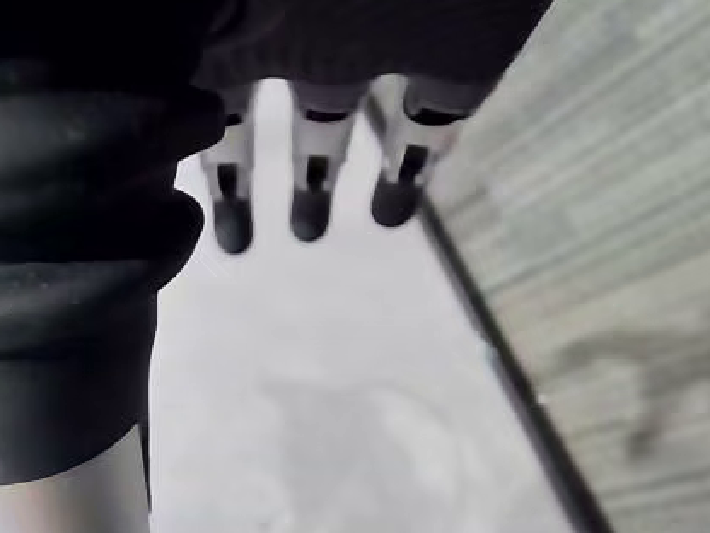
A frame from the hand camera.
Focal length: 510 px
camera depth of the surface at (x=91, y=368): 2 in
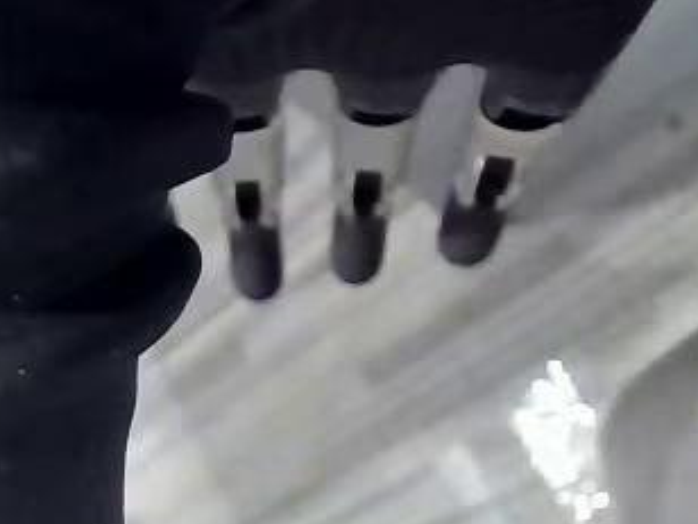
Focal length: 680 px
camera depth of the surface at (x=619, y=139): 23 in
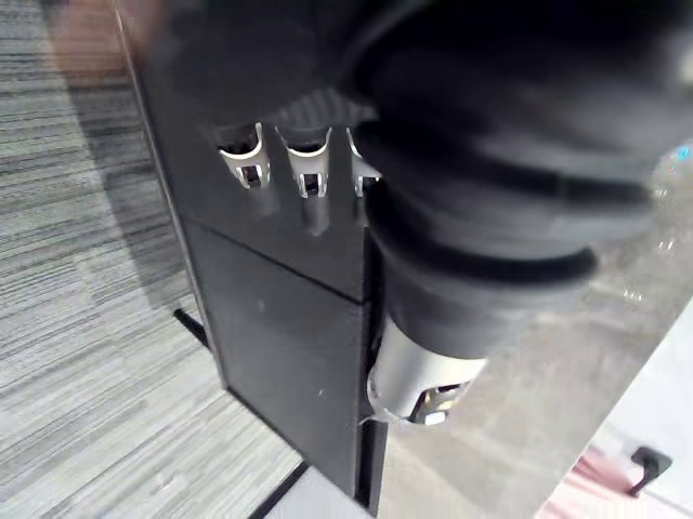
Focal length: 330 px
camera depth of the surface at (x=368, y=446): 14 in
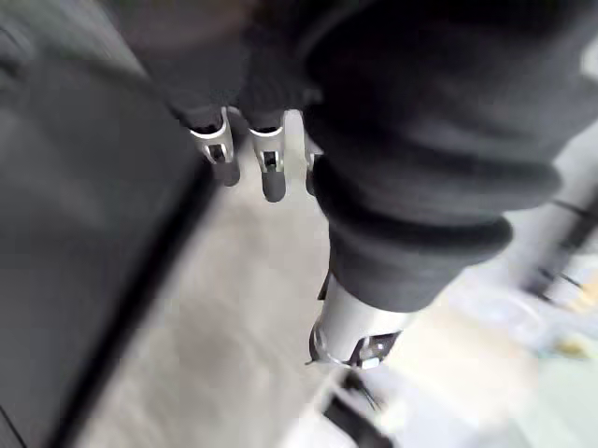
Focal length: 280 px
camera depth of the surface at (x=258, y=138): 6 in
